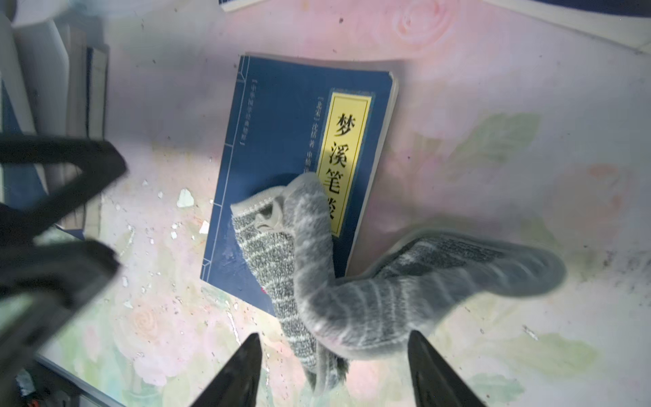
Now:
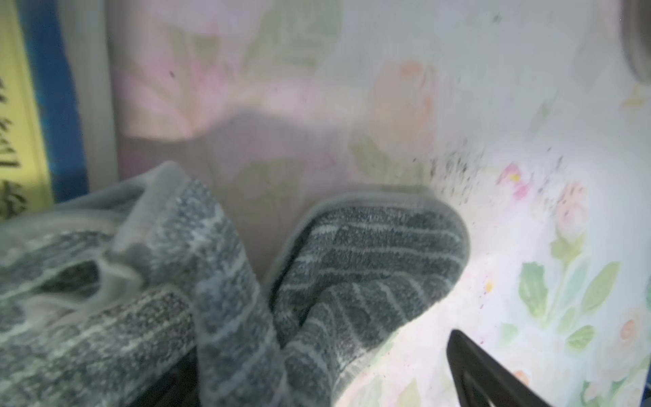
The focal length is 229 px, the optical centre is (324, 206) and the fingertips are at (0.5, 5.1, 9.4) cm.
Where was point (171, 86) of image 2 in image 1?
[406, 163]
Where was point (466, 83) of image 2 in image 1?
out of view
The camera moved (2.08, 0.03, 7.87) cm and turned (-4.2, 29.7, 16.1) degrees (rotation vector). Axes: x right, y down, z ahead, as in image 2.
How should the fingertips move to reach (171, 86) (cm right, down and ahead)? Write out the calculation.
Same point in image 1: (406, 163)
Lens distortion: small
Without the rotation = (406, 163) rotated by (4.2, -29.7, -16.1) degrees = (268, 143)
Disparity in x = 268 - 171 = 97 px
Pixels from centre = 268 - 324 = -56 px
Depth = (focal length × move right - pixels from centre × move ahead) / disparity = (229 × 2.08 - (-56) × 7.87) / 97 = (476.32 - (-440.72)) / 97 = 917.04 / 97 = 9.5 cm
Right of the camera ≈ -6.4 cm
Down from the camera ≈ -4.7 cm
Offset = (right, down, depth) - fingertips = (-6.4, -4.7, 9.5) - (0.5, 5.1, 9.4) = (-6.9, -9.8, 0.1) cm
Between the fingers? no
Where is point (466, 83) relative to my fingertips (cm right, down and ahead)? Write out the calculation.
Same point in image 1: out of view, so can't triangulate
Estimated depth ≈ 13.1 cm
Right of the camera ≈ 8.2 cm
Down from the camera ≈ -6.6 cm
Offset = (right, down, depth) - fingertips = (8.2, -6.6, 13.1) - (0.5, 5.1, 9.4) = (7.7, -11.7, 3.7) cm
Between the fingers? no
